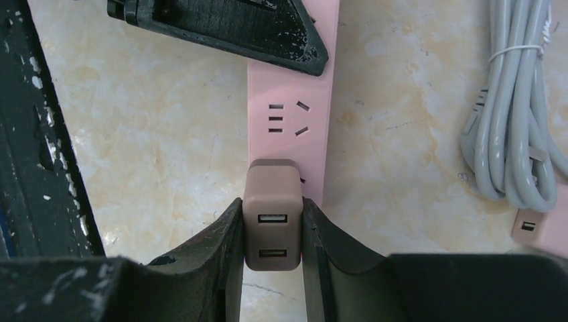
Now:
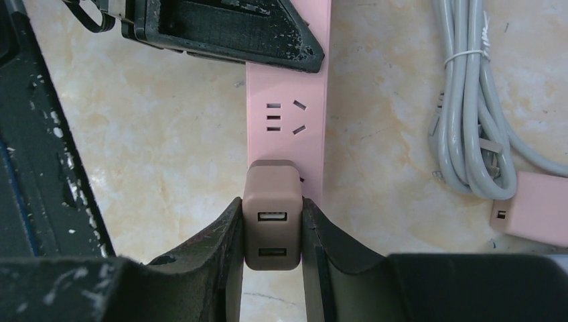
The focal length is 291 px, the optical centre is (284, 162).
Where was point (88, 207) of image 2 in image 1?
[67, 172]
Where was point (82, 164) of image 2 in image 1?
[64, 122]
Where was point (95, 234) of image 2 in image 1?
[74, 203]
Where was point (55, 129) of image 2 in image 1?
[33, 78]
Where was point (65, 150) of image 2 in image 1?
[45, 104]
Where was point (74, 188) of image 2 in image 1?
[53, 148]
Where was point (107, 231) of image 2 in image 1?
[89, 201]
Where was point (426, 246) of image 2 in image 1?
[442, 251]
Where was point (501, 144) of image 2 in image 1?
[545, 152]
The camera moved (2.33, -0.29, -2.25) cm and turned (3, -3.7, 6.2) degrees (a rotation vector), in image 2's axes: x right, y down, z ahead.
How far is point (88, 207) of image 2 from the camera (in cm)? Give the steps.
Match in image 1: (67, 172)
Lens distortion: small
Without the rotation = (67, 172) rotated by (-3, 3.7, -6.2) degrees = (97, 208)
Disparity in x = 97 - 88 = 9 px, too small to triangulate
Depth by eye ≈ 25.9 cm
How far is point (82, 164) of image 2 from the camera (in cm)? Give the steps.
Match in image 1: (64, 122)
Lens distortion: small
Without the rotation = (64, 122) rotated by (-3, 3.7, -6.2) degrees = (91, 161)
Disparity in x = 91 - 82 = 9 px, too small to triangulate
Depth by eye ≈ 26.6 cm
